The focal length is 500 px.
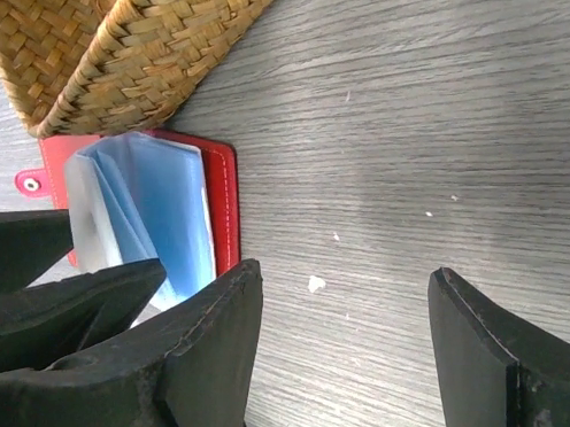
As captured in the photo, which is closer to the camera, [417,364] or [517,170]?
[517,170]

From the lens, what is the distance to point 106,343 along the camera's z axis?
0.093 meters

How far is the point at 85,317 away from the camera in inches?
8.07

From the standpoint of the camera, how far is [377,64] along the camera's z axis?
0.166m

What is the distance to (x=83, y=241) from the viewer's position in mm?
241

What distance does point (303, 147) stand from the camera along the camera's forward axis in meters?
0.200

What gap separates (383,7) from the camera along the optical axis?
0.523ft

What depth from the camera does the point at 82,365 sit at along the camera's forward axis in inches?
3.04

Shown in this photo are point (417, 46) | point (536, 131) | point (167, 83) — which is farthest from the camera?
point (167, 83)

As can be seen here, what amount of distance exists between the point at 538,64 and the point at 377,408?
151mm

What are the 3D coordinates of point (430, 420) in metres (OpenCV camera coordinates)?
(0.058, 0.082, 0.189)

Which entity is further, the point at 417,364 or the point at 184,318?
the point at 417,364

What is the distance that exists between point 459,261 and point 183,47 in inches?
4.84

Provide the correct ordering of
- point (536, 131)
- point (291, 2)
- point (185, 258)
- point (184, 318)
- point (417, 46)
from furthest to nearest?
point (185, 258)
point (291, 2)
point (417, 46)
point (536, 131)
point (184, 318)

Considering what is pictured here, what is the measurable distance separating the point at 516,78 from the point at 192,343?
11.2 centimetres

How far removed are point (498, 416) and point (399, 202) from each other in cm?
10.5

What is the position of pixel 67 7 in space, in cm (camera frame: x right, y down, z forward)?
(-10.6, -10.2, 26.1)

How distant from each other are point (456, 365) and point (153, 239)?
0.175 meters

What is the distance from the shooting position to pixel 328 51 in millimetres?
180

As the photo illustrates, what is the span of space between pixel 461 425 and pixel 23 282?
0.215m

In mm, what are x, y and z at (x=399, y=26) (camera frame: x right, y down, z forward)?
(37, -60, 157)

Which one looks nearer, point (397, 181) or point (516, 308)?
point (516, 308)

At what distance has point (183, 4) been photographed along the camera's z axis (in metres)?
0.159
